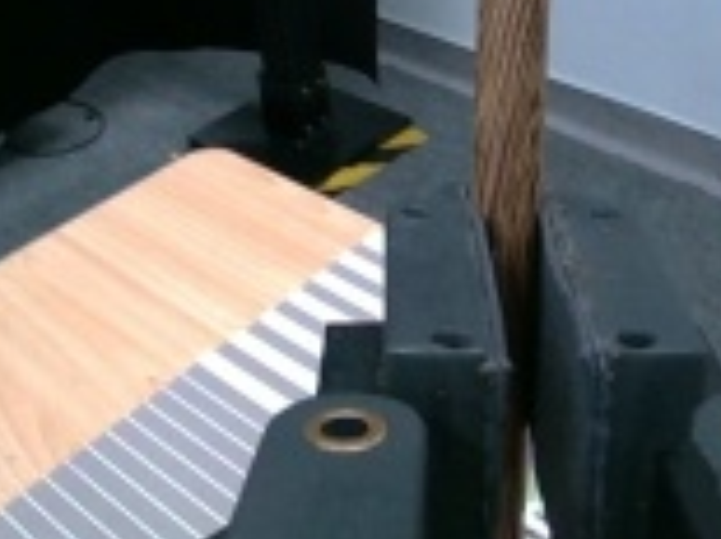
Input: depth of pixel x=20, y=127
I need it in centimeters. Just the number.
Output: 191.2
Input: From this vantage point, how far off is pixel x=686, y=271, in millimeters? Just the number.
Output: 1490
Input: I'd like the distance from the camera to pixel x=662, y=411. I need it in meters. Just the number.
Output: 0.077
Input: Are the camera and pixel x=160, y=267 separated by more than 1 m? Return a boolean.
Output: false
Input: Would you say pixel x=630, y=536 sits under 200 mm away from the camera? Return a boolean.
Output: true
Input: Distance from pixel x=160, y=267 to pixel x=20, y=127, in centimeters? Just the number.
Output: 139.1
